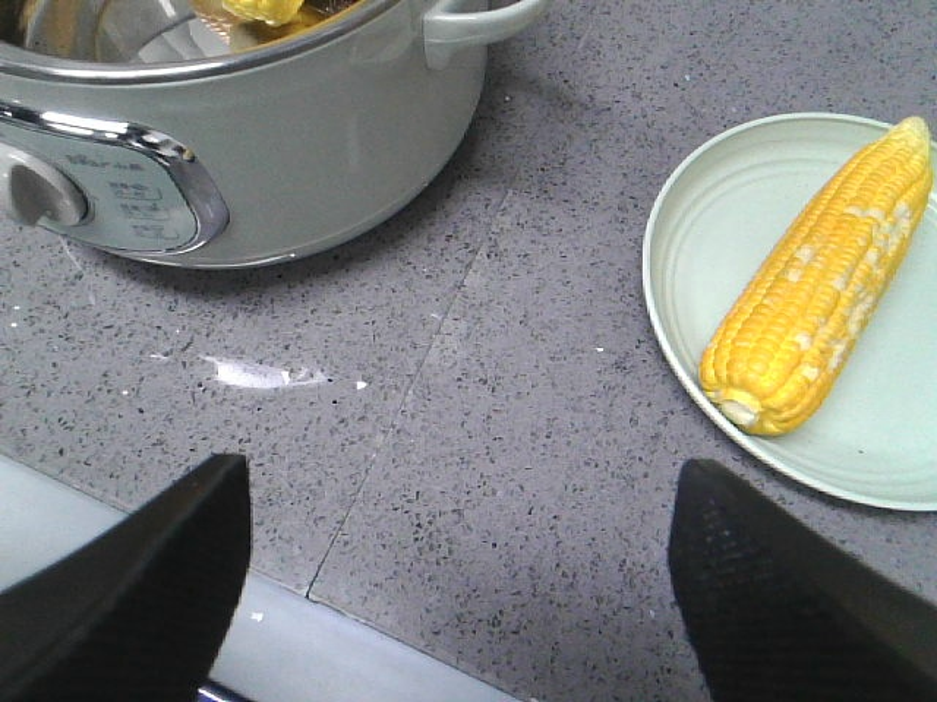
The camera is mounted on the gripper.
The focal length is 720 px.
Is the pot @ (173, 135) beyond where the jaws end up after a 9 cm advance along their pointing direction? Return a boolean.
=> true
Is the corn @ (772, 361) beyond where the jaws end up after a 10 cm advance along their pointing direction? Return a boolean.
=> true
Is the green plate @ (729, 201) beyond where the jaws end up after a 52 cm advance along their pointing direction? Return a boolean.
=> false
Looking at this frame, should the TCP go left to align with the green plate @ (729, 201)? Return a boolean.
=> false
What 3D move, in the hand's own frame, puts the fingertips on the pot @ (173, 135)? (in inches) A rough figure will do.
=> left 4 in, up 2 in, forward 6 in
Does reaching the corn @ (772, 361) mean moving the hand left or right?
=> right
